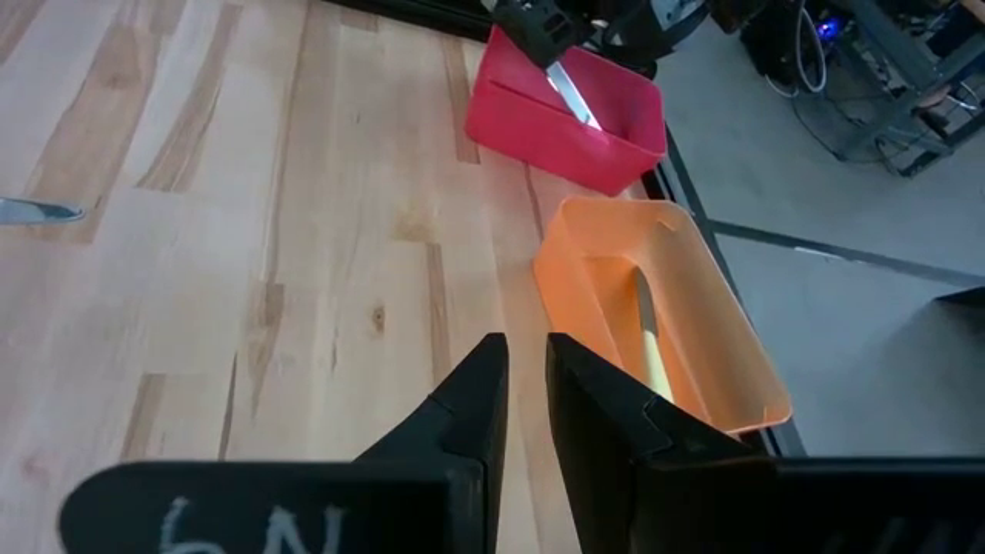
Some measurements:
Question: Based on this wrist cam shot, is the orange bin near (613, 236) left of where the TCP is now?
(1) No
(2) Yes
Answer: (1)

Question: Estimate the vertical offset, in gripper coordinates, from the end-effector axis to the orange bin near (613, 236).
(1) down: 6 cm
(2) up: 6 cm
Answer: (1)

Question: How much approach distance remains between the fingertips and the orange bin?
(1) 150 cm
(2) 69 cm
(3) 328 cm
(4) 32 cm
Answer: (4)

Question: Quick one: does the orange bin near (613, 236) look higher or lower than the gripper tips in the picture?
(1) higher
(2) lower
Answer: (1)

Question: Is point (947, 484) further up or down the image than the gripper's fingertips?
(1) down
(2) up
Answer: (1)

